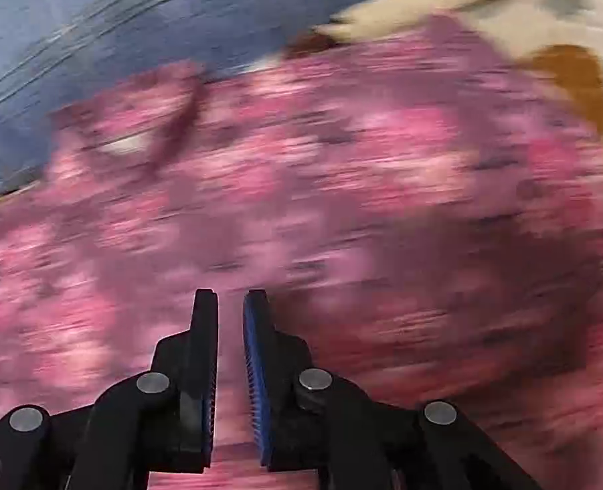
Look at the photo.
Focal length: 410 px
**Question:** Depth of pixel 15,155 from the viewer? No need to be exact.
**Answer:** About 283 mm.

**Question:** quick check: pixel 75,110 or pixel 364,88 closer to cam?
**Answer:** Pixel 364,88.

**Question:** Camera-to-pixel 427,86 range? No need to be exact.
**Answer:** About 187 mm.

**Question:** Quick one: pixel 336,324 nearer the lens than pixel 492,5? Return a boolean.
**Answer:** True

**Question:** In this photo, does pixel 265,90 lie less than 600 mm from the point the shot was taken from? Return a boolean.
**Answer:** True

